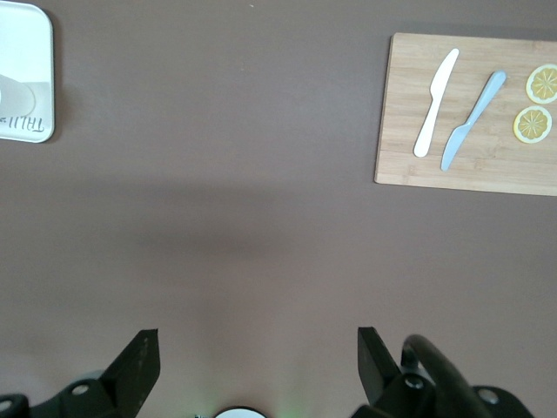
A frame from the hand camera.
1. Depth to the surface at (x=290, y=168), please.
About 58.6cm
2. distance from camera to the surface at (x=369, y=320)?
About 63.5cm
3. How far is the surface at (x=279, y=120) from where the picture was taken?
About 57.1cm
